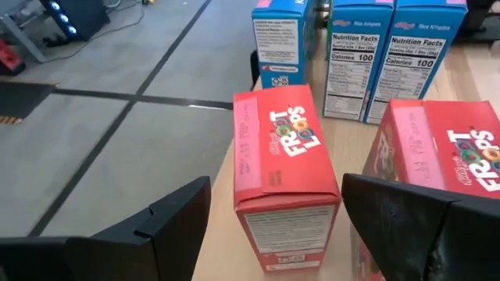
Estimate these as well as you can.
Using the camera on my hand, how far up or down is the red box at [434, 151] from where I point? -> Up 1.7cm
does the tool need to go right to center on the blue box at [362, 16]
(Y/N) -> Y
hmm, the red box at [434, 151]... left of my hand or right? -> Right
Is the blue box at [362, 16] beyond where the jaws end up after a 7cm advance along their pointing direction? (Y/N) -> Y
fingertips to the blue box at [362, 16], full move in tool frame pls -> Right 7.2cm; up 8.0cm; forward 11.4cm
